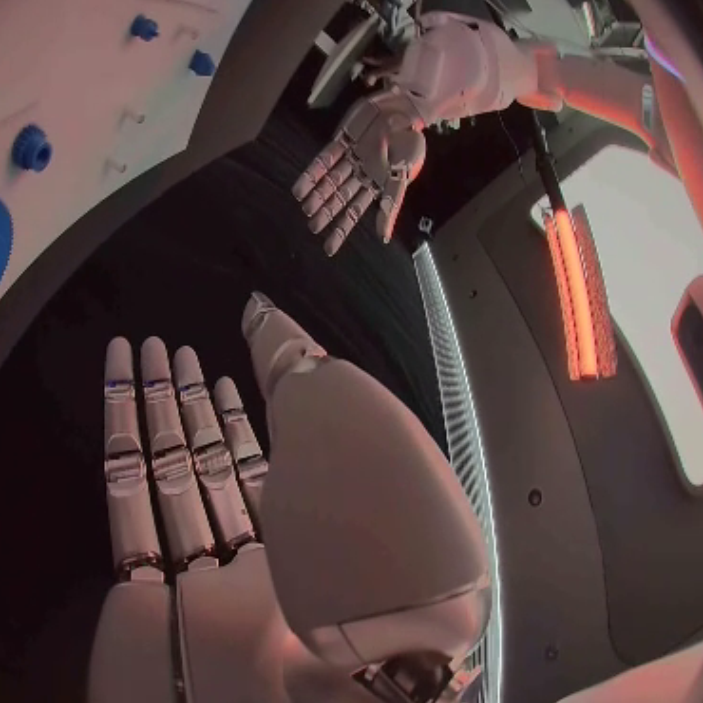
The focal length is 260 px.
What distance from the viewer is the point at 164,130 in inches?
8.09

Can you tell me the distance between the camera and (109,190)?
0.543 feet

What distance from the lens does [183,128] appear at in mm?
244

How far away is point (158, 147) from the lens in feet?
0.71
